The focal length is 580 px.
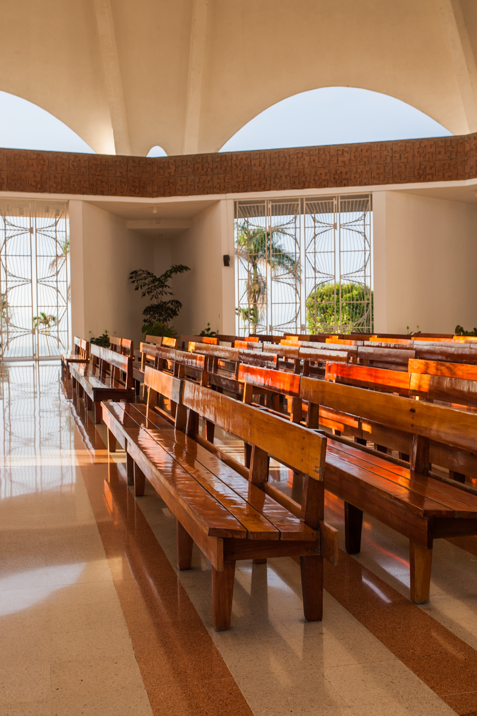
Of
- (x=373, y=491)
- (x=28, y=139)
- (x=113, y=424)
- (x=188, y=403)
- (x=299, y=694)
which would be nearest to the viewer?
(x=299, y=694)

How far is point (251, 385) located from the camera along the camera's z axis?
3.36 m

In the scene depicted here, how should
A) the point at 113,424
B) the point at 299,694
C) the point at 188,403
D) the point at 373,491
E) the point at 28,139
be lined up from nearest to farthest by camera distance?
the point at 299,694
the point at 373,491
the point at 188,403
the point at 113,424
the point at 28,139

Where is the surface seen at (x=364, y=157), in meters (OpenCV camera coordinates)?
(2.52, -4.00, 11.62)

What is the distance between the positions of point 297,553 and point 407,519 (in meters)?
0.42

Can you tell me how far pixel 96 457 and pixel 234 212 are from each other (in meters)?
9.01

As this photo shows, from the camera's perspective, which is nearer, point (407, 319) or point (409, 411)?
point (409, 411)

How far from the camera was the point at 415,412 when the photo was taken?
2221 millimetres

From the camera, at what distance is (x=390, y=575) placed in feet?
7.76

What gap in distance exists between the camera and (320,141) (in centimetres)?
1480

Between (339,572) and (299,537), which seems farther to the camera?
(339,572)

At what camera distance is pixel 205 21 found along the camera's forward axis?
41.7 feet

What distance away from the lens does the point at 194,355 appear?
461 centimetres

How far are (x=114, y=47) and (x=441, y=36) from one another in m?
7.12

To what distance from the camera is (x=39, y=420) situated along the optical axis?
5848 mm

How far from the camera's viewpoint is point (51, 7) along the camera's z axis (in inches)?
504

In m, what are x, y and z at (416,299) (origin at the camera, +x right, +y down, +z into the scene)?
(3.72, -1.22, 12.17)

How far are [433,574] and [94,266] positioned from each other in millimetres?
11823

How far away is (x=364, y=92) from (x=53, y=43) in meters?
7.29

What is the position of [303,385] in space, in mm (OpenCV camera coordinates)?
(331, 139, 2969)

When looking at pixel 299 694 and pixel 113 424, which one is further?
pixel 113 424

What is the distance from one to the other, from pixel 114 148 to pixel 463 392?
13191 millimetres

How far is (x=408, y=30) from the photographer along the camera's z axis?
12.7 meters
